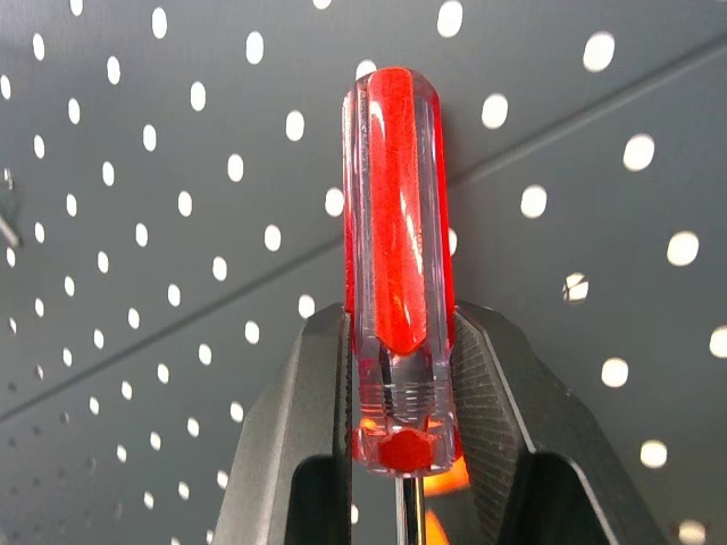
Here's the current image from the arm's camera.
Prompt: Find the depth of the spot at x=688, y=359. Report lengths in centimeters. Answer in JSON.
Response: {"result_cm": 10.5}

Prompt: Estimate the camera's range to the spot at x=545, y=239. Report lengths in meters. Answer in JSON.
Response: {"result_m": 0.110}

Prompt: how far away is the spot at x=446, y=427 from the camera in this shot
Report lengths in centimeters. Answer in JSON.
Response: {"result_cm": 8.8}

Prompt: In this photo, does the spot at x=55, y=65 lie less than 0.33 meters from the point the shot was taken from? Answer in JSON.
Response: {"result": true}

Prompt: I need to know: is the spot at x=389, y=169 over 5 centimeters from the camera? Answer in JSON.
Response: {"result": true}

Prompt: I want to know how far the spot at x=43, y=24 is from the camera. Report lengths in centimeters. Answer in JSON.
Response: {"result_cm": 14.7}

